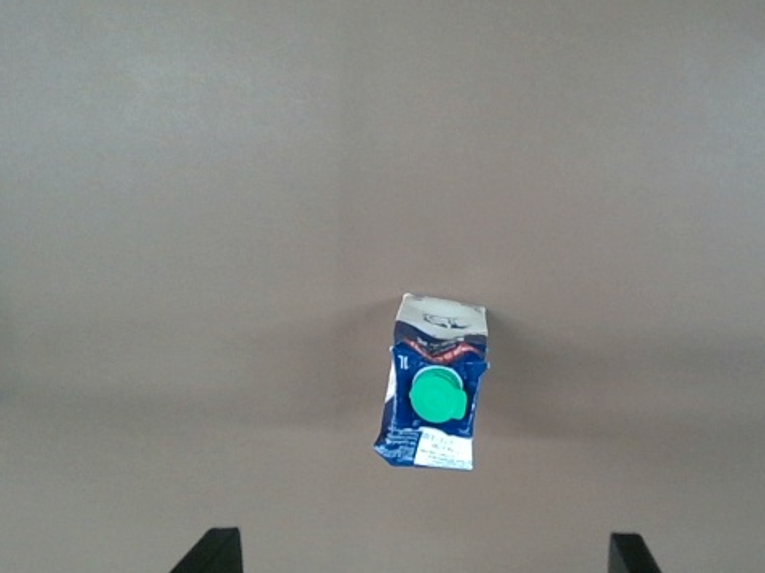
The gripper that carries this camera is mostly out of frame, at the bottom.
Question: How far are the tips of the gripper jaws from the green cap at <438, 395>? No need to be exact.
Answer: About 21 cm.

